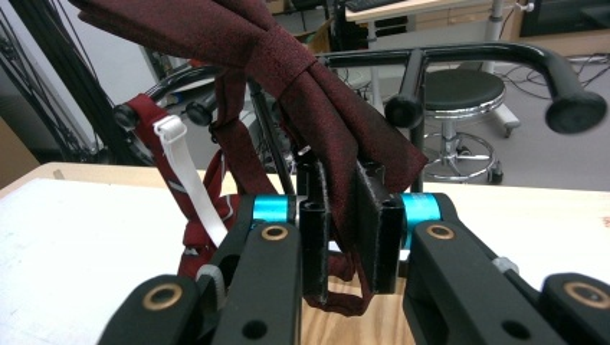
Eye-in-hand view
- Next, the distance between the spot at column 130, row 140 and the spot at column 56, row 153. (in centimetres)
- 111.1 centimetres
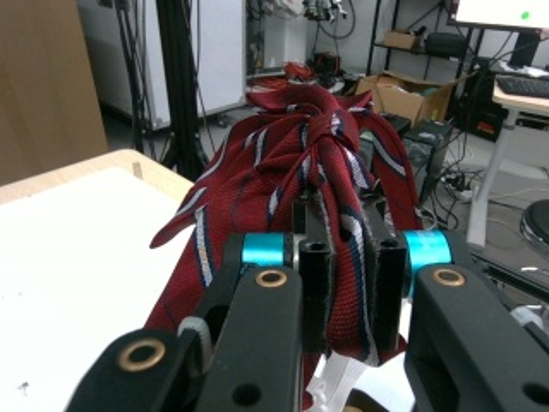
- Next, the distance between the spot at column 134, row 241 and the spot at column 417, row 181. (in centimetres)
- 139.6 centimetres
